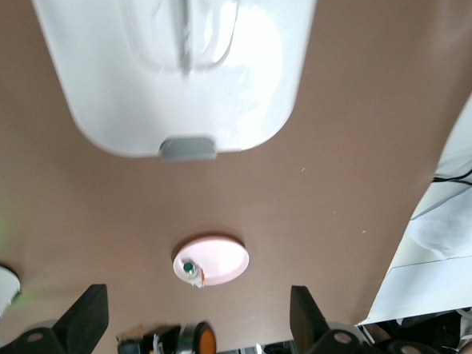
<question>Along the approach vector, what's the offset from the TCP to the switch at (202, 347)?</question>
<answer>The switch at (202, 347): 0.129 m.</answer>
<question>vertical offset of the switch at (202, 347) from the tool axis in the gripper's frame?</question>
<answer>Nudge it 0.108 m down.</answer>
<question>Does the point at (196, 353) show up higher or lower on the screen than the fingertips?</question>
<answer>The point at (196, 353) is lower in the shot.</answer>
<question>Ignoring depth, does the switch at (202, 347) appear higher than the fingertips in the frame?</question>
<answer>No.</answer>
